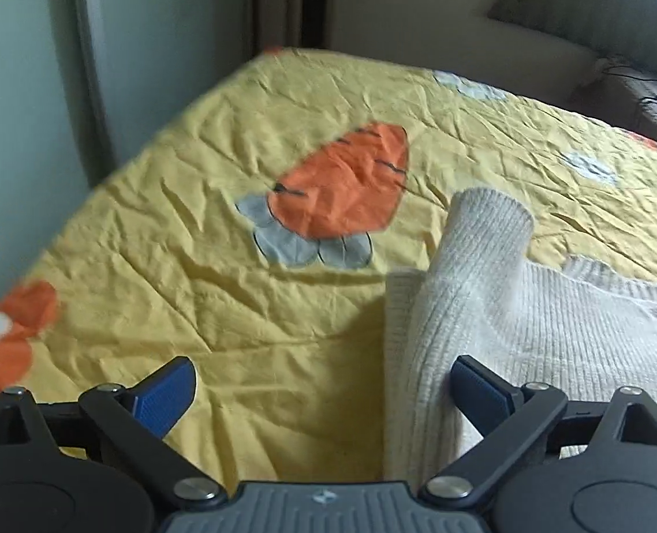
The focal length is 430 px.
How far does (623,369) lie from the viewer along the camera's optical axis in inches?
7.58

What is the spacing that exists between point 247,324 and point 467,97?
432 mm

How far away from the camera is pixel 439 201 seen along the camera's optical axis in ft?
1.062

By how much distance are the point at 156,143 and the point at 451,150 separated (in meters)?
0.271

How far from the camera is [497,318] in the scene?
19.5 centimetres

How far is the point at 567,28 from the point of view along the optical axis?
40.65 inches

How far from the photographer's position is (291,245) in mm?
267

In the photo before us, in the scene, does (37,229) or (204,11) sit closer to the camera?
(37,229)

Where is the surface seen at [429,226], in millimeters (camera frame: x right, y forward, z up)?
(70, 296, 28)

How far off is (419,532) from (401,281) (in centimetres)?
16.9

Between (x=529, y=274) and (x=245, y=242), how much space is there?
0.577 ft

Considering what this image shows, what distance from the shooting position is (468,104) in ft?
1.590

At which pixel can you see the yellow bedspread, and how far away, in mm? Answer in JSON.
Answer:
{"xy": [213, 289], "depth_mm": 237}

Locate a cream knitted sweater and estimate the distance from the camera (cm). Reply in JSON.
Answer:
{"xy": [560, 336], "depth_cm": 20.9}

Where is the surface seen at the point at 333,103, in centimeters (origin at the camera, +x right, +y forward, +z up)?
(0.6, 43.4, 17.2)

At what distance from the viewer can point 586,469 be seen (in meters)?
0.058

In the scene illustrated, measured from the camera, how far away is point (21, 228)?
1.851ft

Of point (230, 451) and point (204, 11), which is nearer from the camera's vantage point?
point (230, 451)

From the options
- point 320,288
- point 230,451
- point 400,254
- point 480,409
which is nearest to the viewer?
point 480,409
